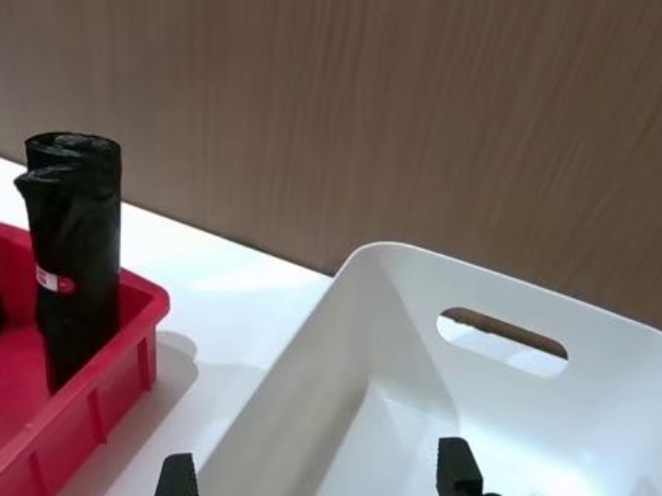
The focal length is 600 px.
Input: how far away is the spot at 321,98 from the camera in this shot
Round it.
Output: Approximately 43 cm.
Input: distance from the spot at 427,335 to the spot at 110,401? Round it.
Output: Roughly 20 cm.
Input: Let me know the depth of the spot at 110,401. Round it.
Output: I'd estimate 34 cm.
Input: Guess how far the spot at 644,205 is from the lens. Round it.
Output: It's roughly 39 cm from the lens.
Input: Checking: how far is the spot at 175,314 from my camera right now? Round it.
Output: Around 45 cm.
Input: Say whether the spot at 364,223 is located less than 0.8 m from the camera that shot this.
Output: yes
